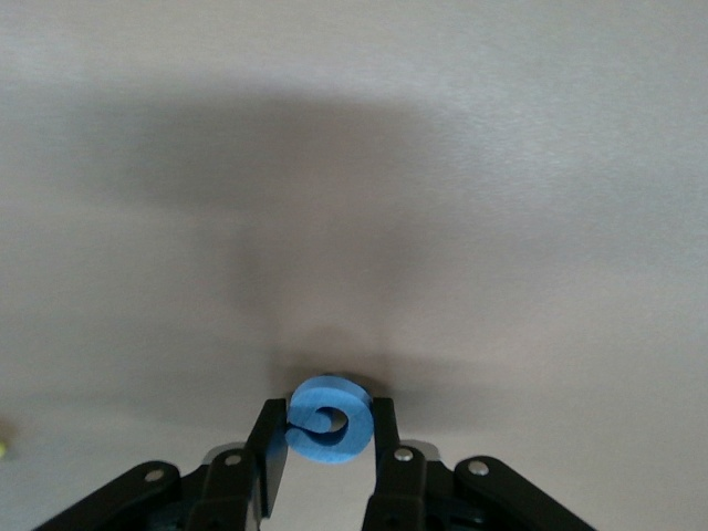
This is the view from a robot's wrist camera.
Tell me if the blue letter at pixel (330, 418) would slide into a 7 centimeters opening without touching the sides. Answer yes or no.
yes
